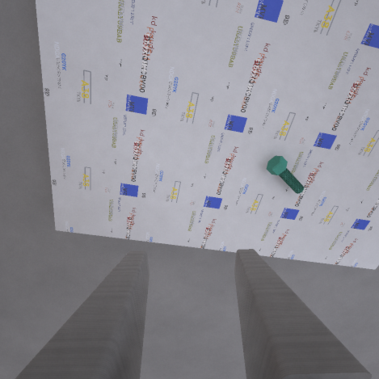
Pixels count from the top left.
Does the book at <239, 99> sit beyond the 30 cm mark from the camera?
no

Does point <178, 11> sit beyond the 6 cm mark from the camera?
yes

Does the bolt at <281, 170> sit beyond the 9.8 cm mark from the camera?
yes

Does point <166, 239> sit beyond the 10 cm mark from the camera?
yes

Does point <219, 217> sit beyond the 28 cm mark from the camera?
no

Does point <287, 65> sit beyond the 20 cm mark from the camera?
no

